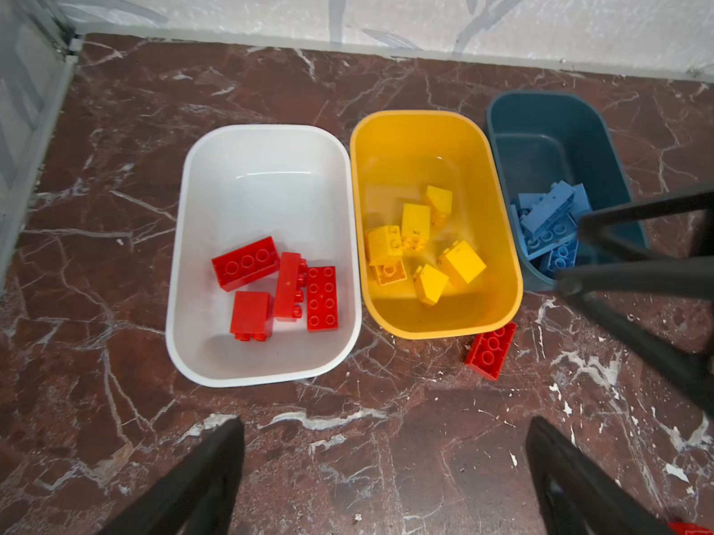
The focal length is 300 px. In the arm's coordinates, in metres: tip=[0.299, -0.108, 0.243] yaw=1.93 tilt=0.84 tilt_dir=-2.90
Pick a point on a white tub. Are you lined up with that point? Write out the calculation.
White tub: pixel (261, 149)
Where the gripper would land if it went straight down: (353, 403)
Offset right in the picture ~ -0.114 m
Offset up in the picture ~ 0.253 m
Picture right, in the arm's axes = (cos(yaw), sin(yaw)) = (cos(1.93), sin(1.93)) = (-0.352, 0.936)
Picture up, in the arm's axes = (-sin(yaw), cos(yaw)) = (-0.936, -0.352)
Move = offset right * picture right + offset up * picture up = -0.114 * (-0.352, 0.936) + 0.253 * (-0.936, -0.352) = (-0.197, -0.196) m
New position = tip + move = (0.299, -0.108) + (-0.197, -0.196) = (0.102, -0.304) m
Length of the move = sqrt((-0.197)**2 + (-0.196)**2) = 0.278 m
Lined up (within 0.02 m)? 0.278 >= 0.02, so no
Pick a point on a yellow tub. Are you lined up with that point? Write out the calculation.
Yellow tub: pixel (417, 135)
Where the gripper would land if it went straight down: (353, 403)
Offset right in the picture ~ 0.070 m
Offset up in the picture ~ 0.293 m
Picture right, in the arm's axes = (cos(yaw), sin(yaw)) = (cos(1.93), sin(1.93)) = (-0.352, 0.936)
Picture up, in the arm's axes = (-sin(yaw), cos(yaw)) = (-0.936, -0.352)
Move = offset right * picture right + offset up * picture up = 0.070 * (-0.352, 0.936) + 0.293 * (-0.936, -0.352) = (-0.299, -0.038) m
New position = tip + move = (0.299, -0.108) + (-0.299, -0.038) = (0.000, -0.146) m
Length of the move = sqrt((-0.299)**2 + (-0.038)**2) = 0.301 m
Lined up (within 0.02 m)? 0.301 >= 0.02, so no
